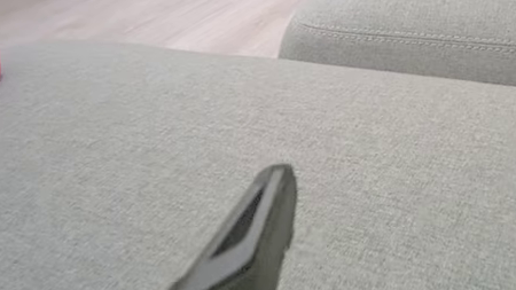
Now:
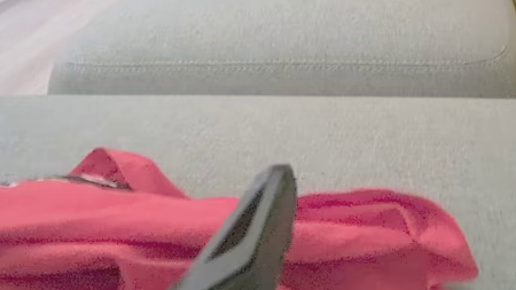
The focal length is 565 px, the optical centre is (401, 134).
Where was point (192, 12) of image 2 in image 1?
out of view
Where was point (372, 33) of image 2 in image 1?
out of view
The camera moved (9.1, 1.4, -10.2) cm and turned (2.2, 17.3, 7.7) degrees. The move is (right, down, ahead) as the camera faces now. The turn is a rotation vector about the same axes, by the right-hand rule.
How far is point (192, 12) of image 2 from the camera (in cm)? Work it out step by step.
Match in image 1: out of view, so can't triangulate
Depth ≈ 67.4 cm
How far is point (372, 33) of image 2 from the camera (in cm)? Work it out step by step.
Match in image 1: out of view, so can't triangulate
Depth ≈ 62.6 cm
